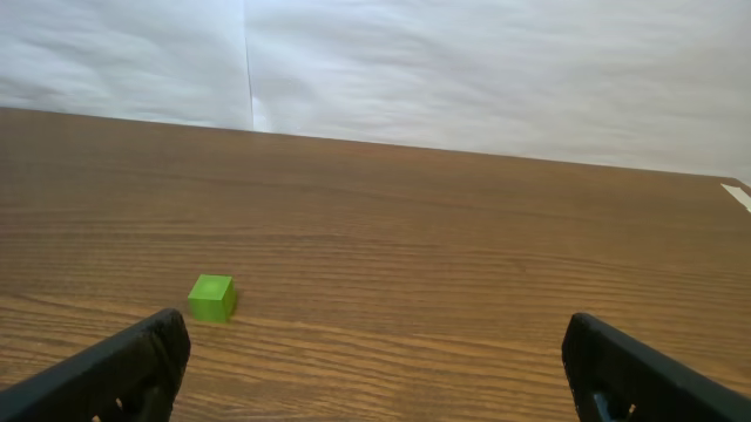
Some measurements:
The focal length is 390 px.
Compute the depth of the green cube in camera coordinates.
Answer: Approximately 295 mm
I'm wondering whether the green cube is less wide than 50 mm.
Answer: Yes
